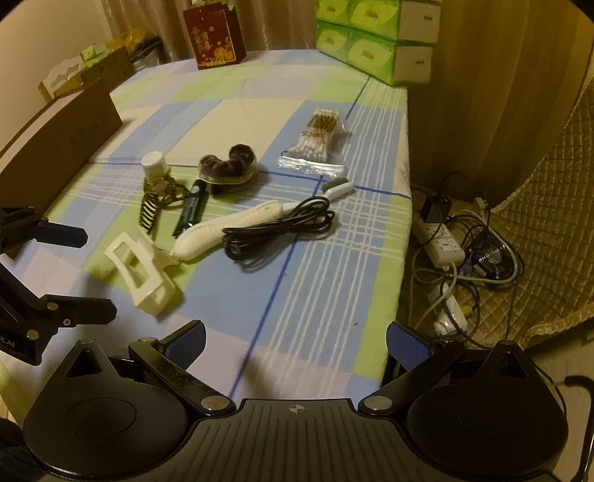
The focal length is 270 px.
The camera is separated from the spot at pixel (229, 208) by 27 cm.
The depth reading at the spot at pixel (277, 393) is 17 cm.
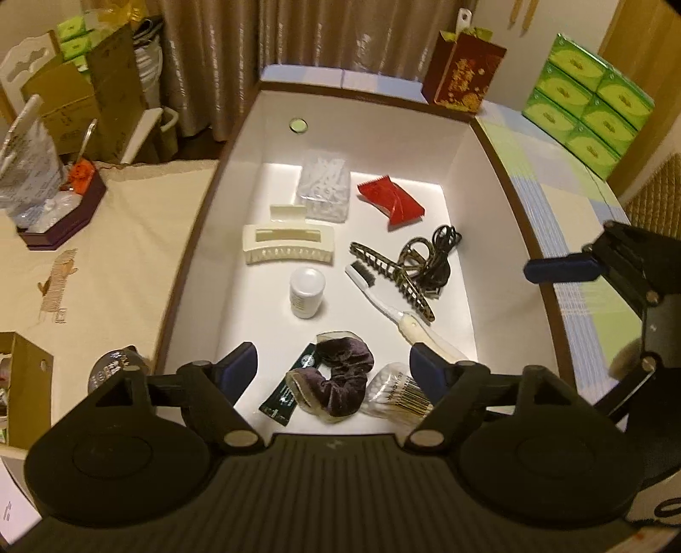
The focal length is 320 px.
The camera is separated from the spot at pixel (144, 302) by 55 cm.
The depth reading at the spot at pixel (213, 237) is 21 cm.
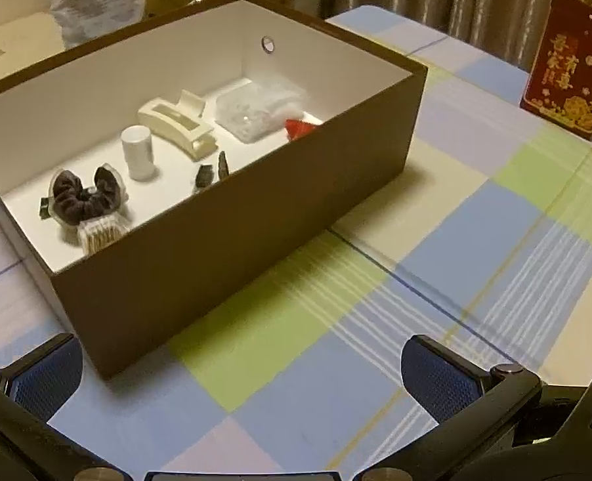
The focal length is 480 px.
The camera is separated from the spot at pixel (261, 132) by 49 cm.
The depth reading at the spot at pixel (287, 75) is 52 cm.
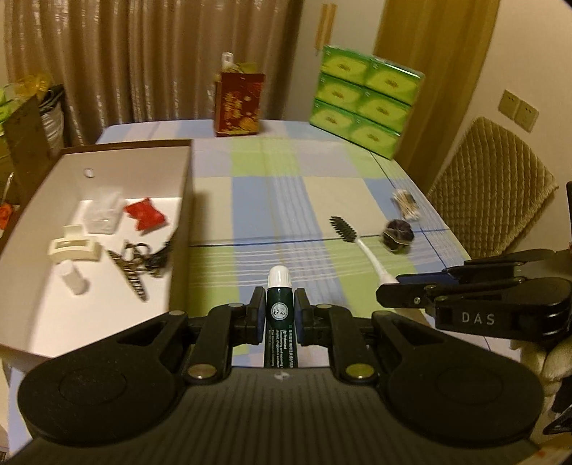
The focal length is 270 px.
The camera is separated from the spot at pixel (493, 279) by 14 cm.
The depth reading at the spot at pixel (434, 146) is 95 cm.
